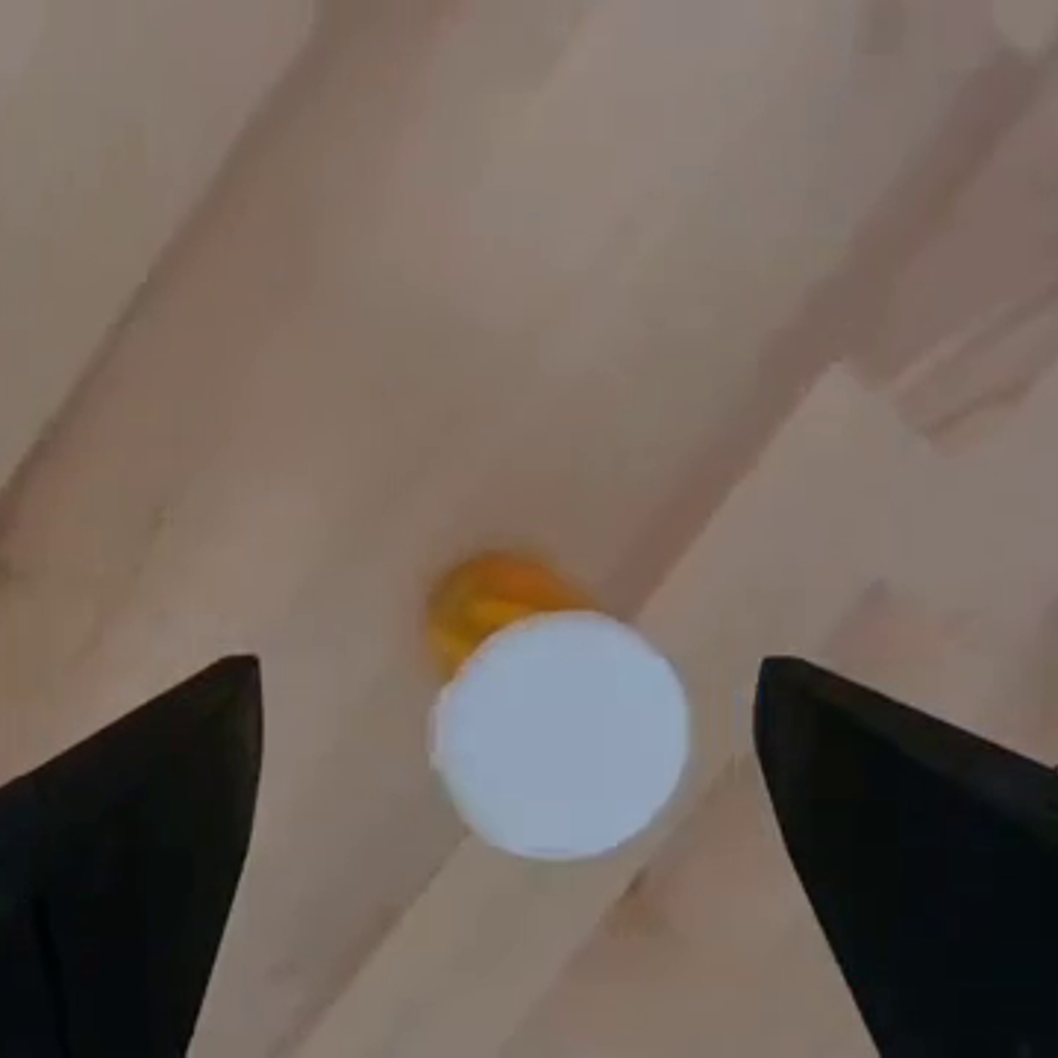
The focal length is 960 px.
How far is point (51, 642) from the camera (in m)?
0.220
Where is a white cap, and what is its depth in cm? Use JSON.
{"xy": [562, 706], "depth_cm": 16.8}
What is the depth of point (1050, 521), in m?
0.244
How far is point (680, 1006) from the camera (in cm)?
26.4
